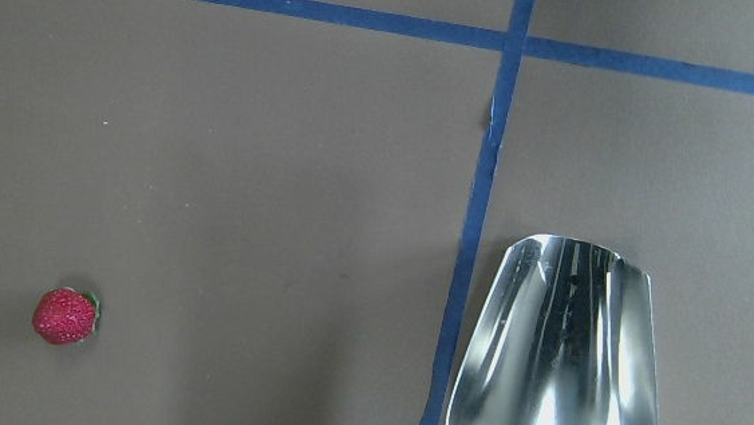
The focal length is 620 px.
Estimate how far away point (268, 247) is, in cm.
34.4
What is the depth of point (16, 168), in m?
0.360
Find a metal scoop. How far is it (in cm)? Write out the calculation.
Location: (553, 412)
Edge pixels: (446, 416), (656, 416)
Size in pixels = 656 - 446 = 210 px
True size: about 10.3 cm
Depth = focal length * true size / size in pixels = 620 * 10.3 / 210 = 30.4 cm
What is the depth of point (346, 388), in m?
0.342
